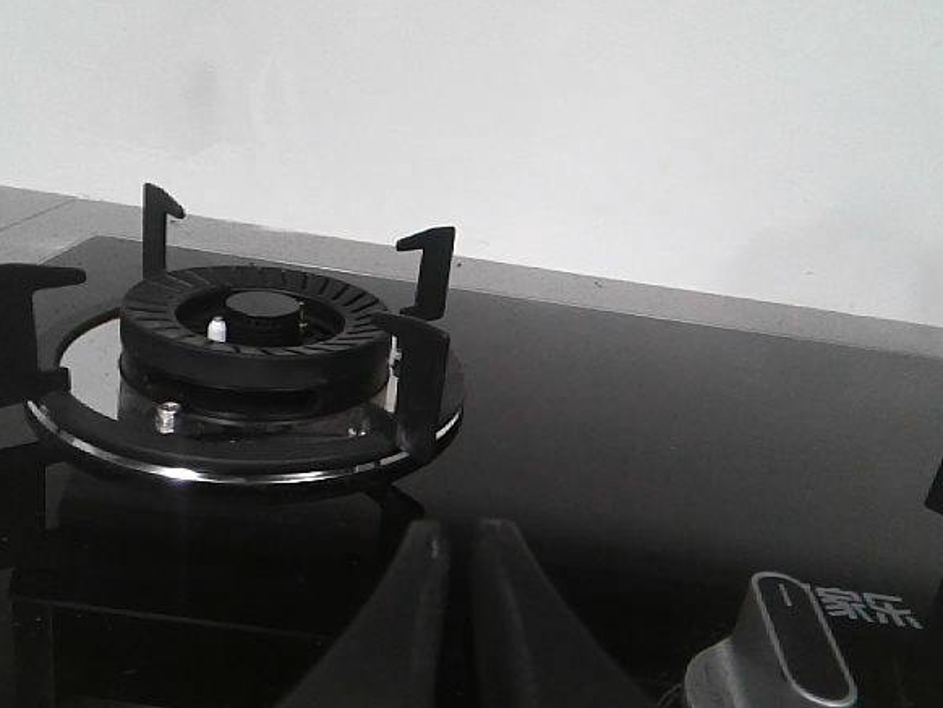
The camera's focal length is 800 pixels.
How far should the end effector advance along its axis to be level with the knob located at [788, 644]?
about 0.048 metres
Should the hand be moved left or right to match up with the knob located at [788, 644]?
right
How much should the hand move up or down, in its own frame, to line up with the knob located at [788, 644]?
down 0.053 metres
